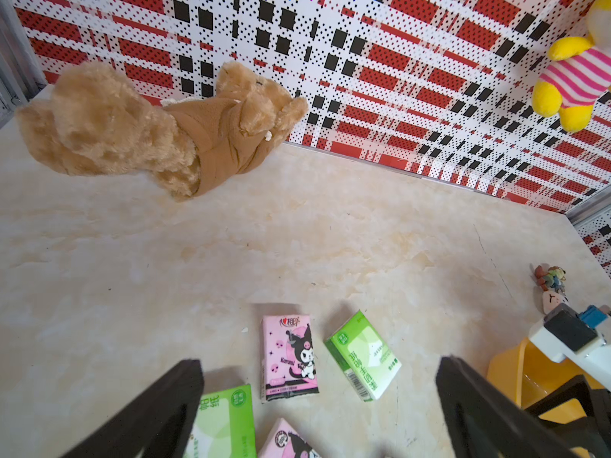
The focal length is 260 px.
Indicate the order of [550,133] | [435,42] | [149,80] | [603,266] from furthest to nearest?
1. [603,266]
2. [550,133]
3. [149,80]
4. [435,42]

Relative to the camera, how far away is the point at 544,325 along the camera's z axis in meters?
0.251

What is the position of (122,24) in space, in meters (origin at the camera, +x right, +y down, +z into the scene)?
(-0.258, -0.270, 0.372)

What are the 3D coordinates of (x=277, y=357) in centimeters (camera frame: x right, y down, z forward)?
(-2.6, 11.7, 25.5)

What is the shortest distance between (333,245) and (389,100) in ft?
0.925

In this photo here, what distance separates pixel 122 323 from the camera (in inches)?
10.29

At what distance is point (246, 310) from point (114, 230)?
17.5cm

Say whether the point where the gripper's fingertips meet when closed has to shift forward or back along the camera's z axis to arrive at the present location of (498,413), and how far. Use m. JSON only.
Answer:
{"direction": "back", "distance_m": 0.031}

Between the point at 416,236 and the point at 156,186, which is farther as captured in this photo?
the point at 416,236

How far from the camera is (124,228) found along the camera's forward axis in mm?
312

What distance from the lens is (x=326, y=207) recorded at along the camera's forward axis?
1.386 ft

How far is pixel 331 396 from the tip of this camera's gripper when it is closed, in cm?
21.5

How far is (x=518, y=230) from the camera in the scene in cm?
55.1

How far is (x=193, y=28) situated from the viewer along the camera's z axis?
37.6 cm

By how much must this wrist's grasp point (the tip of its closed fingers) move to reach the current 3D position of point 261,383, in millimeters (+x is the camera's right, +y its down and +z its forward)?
(-48, 94, 164)

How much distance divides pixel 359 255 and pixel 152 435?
0.337 meters

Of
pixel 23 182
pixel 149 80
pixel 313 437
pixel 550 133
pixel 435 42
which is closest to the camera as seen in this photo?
pixel 313 437

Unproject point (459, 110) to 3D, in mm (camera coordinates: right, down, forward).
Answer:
(297, -213, 478)

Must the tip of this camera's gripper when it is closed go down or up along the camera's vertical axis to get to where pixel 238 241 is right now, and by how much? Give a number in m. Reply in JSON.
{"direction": "up", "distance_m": 0.034}

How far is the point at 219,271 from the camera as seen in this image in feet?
1.034

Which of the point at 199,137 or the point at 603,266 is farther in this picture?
the point at 603,266

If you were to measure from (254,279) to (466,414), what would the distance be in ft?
0.882

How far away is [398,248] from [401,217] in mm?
70

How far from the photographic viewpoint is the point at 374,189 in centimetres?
48.3

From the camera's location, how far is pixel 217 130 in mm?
300

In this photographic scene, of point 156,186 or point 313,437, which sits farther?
point 156,186

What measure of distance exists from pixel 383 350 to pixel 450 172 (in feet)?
1.572
